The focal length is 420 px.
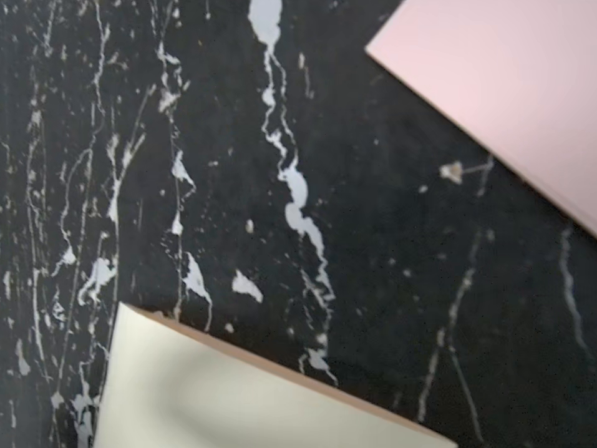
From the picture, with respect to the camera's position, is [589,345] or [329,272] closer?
[589,345]

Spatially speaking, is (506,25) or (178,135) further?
(178,135)

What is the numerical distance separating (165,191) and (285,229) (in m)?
0.05

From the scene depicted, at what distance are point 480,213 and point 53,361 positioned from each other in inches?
5.93

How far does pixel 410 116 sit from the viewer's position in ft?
0.37

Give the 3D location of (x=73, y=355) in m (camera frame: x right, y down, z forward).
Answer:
(-0.084, 0.046, 0.143)

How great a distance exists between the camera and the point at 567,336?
3.69 inches

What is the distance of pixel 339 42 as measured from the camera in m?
0.12

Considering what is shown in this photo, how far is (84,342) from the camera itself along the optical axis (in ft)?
0.46

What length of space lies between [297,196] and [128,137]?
0.07 m

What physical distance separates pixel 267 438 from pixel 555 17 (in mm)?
112

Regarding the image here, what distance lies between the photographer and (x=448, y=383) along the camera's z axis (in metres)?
0.10

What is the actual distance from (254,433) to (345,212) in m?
0.06

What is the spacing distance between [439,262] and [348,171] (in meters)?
0.03

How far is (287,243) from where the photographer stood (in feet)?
0.39

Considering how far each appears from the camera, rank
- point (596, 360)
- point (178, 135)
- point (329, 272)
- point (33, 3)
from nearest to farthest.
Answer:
point (596, 360)
point (329, 272)
point (178, 135)
point (33, 3)

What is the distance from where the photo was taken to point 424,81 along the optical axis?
11.1 centimetres

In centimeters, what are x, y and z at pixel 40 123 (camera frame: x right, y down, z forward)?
(-10.6, -3.8, 16.5)

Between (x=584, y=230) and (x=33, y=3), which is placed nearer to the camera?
(x=584, y=230)

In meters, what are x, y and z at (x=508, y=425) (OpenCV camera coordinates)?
(0.045, 0.041, 0.094)

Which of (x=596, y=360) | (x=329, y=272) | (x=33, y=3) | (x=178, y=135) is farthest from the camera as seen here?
(x=33, y=3)

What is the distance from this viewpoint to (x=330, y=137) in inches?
4.68

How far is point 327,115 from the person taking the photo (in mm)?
120
